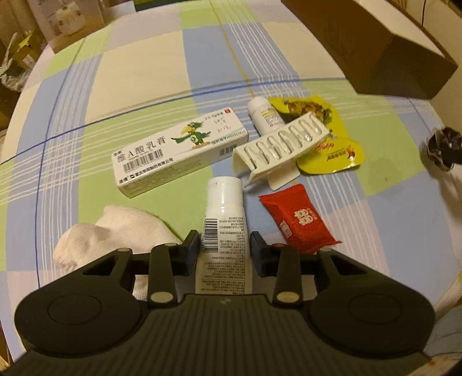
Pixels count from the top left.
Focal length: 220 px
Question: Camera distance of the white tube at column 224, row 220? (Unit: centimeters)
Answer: 14.6 cm

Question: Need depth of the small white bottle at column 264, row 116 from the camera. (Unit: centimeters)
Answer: 19.9 cm

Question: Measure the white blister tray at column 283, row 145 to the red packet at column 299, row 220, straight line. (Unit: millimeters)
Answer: 61 mm

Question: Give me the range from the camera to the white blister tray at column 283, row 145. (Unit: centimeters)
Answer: 16.6 cm

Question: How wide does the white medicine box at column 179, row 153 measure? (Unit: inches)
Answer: 1.8 in

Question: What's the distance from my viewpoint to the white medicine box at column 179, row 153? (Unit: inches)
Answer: 7.1 in

